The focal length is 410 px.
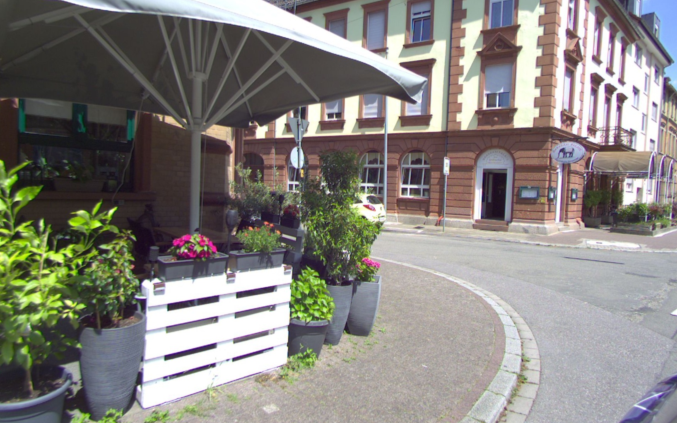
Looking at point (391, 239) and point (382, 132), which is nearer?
point (391, 239)

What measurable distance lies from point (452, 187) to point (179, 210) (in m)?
14.7

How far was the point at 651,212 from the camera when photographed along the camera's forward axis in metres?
19.1

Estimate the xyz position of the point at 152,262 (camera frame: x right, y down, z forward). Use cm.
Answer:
(-277, 73, 598)

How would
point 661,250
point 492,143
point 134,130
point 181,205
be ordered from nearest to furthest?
point 134,130
point 181,205
point 661,250
point 492,143

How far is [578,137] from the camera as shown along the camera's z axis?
19.1 meters

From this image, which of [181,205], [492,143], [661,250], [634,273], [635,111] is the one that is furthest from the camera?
[635,111]

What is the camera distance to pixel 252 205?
6710 mm

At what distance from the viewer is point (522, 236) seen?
15.9 m

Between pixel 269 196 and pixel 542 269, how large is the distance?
19.6 feet

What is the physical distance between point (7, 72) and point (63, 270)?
230cm

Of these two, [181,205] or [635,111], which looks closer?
[181,205]

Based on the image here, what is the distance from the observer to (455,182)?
1875cm

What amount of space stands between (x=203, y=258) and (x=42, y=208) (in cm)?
240

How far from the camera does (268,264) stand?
6.58 metres

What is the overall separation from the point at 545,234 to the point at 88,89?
16188 mm

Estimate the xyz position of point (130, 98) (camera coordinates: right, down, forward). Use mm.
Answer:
(-2890, -1511, 5532)

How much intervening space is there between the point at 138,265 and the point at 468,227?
1496cm

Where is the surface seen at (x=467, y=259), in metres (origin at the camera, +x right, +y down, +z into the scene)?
(3.08, 1.10, 10.04)

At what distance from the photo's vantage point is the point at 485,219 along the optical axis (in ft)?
60.1

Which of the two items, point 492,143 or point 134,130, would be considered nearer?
point 134,130

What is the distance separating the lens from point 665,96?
3366 centimetres

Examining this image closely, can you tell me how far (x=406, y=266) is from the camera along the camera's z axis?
29.2 ft
